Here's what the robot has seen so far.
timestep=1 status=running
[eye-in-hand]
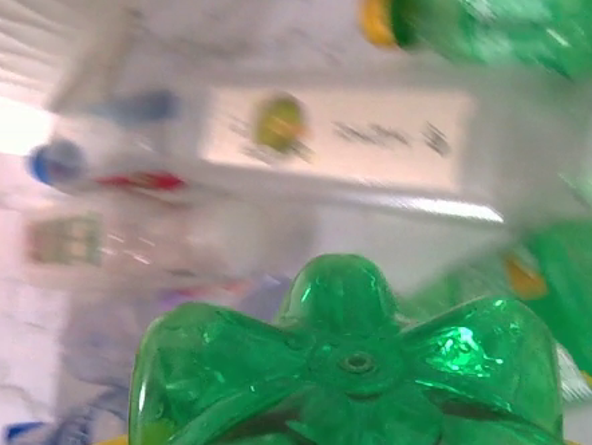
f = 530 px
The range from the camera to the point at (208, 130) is 247 millimeters.
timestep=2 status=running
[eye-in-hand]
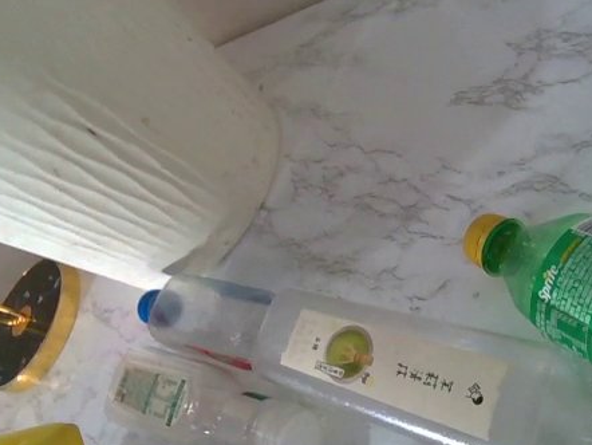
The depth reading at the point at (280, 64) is 538 millimeters.
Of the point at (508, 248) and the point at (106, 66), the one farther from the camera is the point at (106, 66).
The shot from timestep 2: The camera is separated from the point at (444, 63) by 391 millimeters.
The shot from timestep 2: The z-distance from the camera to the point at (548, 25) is 344 millimeters.
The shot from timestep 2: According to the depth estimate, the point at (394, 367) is 240 millimeters from the camera.
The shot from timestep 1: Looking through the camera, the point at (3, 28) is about 332 millimeters away.
